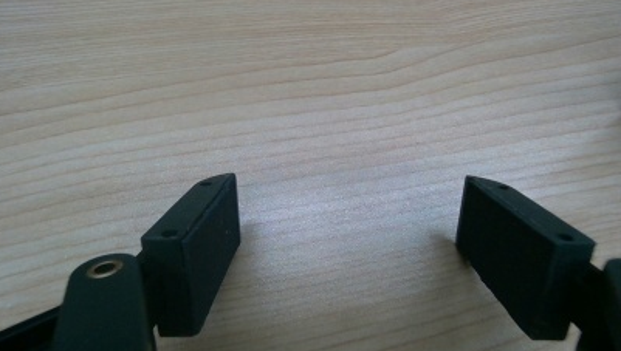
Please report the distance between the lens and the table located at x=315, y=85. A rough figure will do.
Estimated at 14 centimetres.
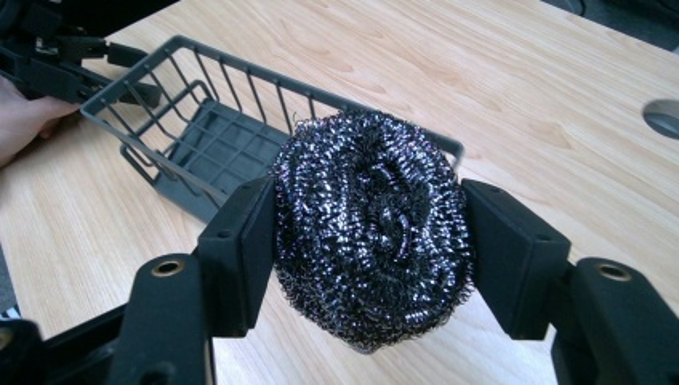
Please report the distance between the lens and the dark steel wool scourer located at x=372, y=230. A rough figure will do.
Estimated at 9 centimetres.
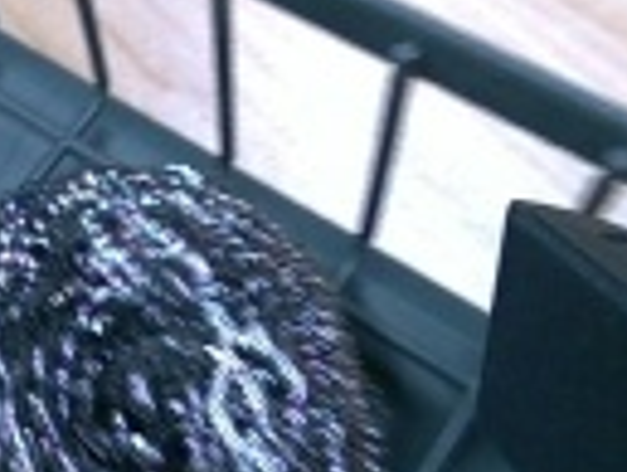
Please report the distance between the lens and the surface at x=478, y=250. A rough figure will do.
Estimated at 23 centimetres.
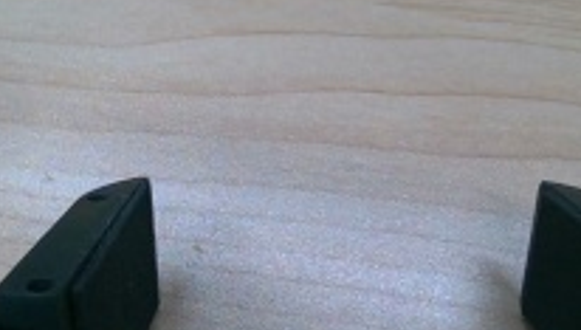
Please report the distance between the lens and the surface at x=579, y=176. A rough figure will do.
Estimated at 12 centimetres.
